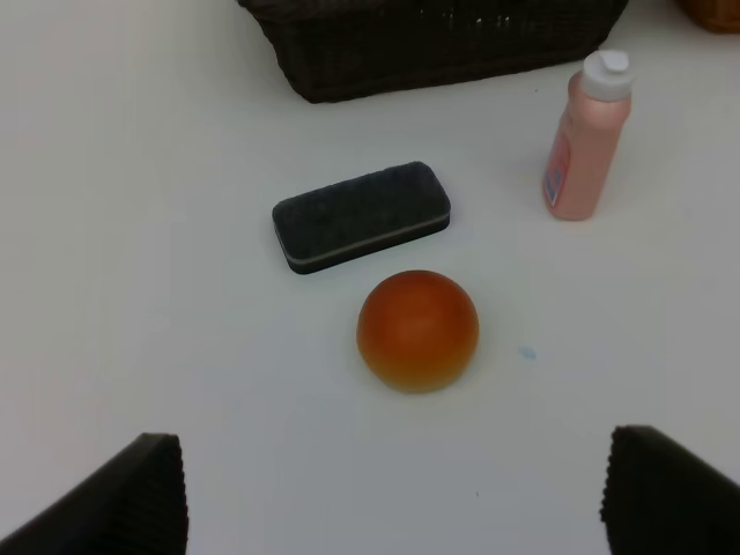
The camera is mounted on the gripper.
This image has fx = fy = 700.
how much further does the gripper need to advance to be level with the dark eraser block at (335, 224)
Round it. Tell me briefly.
Approximately 13in.
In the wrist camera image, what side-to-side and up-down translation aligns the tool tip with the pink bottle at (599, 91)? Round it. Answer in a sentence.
The offset is 5in to the right and 1in up.
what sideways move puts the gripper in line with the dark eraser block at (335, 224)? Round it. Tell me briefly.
Around 1in to the left.
